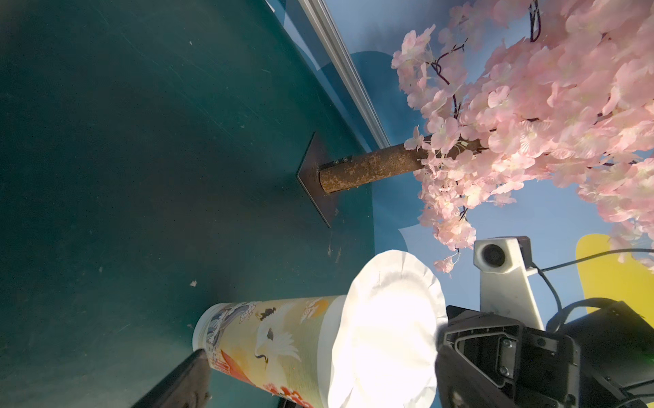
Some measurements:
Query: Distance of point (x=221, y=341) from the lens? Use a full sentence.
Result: From the viewpoint of this photo, point (x=221, y=341) is 20.1 cm away.
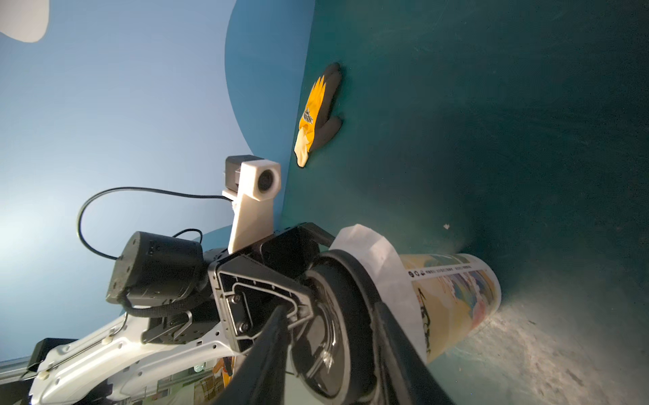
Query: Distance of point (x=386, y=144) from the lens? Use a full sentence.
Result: From the viewpoint of this photo, point (x=386, y=144) is 35.1 cm away.
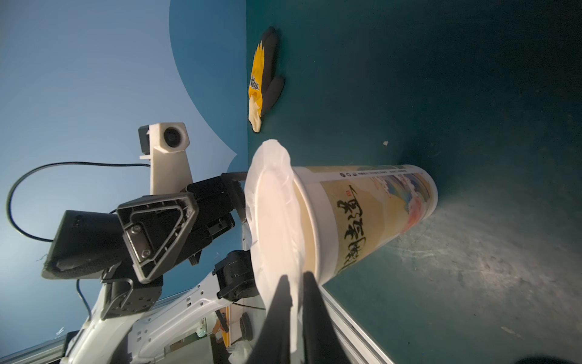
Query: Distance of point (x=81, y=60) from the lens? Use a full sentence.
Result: From the viewpoint of this photo, point (x=81, y=60) is 48.1 cm away.
